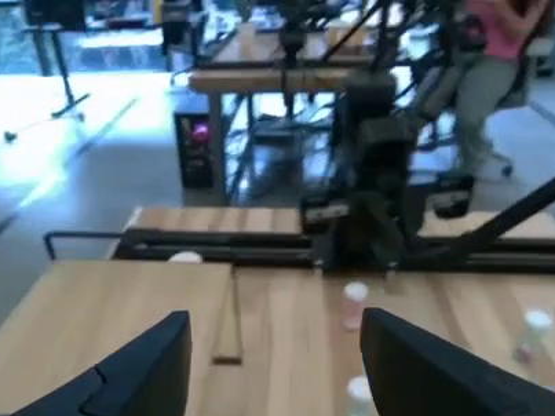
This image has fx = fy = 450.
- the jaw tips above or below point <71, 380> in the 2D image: above
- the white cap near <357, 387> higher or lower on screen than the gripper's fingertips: lower
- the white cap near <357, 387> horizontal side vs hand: right
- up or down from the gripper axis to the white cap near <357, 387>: down
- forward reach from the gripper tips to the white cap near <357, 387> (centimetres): 26.7
